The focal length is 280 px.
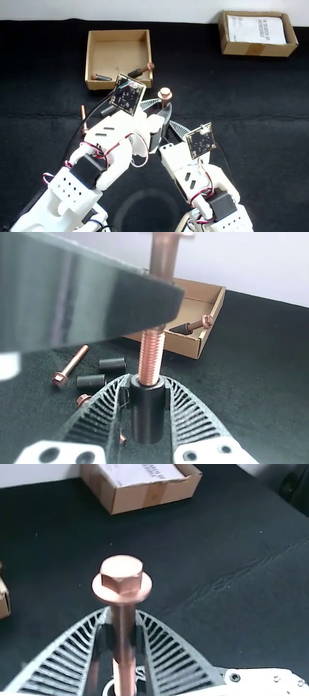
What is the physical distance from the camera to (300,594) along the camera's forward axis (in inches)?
17.14

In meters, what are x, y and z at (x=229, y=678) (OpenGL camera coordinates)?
(0.036, -0.048, -0.137)

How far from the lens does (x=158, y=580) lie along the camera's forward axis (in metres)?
0.377

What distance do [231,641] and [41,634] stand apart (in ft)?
0.720

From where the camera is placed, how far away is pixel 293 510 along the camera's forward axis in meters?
0.614

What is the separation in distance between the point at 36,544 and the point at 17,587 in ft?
0.238

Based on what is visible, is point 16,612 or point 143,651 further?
point 16,612

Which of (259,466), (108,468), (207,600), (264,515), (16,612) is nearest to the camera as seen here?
(16,612)

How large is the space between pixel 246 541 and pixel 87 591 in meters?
0.296

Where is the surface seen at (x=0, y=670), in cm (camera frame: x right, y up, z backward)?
(-14.1, -8.3, -25.6)

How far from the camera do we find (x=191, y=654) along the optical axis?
0.090 m

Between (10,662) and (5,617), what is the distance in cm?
5.1

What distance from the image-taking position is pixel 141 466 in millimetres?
488

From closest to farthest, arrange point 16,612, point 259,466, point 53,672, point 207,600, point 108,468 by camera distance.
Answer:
point 53,672 < point 16,612 < point 207,600 < point 108,468 < point 259,466

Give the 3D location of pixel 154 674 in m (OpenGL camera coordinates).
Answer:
(0.000, -0.029, -0.088)

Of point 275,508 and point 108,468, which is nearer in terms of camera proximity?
point 108,468

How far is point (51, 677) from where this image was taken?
0.286 ft

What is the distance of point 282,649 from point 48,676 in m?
0.338

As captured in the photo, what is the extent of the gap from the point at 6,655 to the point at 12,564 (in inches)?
4.63

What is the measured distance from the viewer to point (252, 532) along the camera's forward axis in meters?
0.512

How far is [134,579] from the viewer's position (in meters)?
0.098

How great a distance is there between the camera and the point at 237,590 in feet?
1.326

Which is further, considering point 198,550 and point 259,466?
point 259,466
